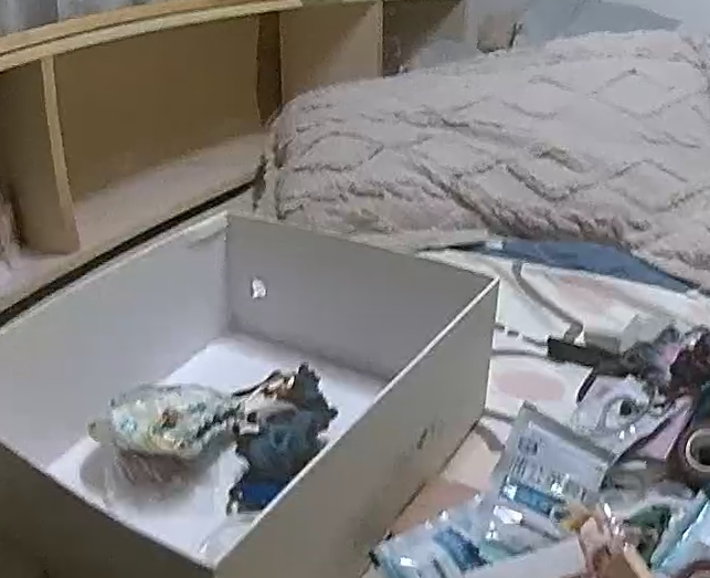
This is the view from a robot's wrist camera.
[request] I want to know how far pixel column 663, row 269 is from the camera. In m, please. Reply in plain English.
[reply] Pixel column 663, row 269 sits 0.67 metres from the camera.
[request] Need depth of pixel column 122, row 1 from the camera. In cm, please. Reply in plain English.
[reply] In this image, the depth of pixel column 122, row 1 is roughly 102 centimetres.
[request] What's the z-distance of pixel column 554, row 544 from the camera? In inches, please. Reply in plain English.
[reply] The estimated depth of pixel column 554, row 544 from the camera is 13 inches.
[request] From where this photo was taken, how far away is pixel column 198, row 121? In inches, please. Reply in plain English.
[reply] In this image, the depth of pixel column 198, row 121 is roughly 46 inches.
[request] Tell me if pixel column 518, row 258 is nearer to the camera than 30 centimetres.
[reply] No
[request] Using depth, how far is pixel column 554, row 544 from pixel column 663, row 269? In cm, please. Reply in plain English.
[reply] A string stretched from pixel column 554, row 544 to pixel column 663, row 269 would measure 42 centimetres.
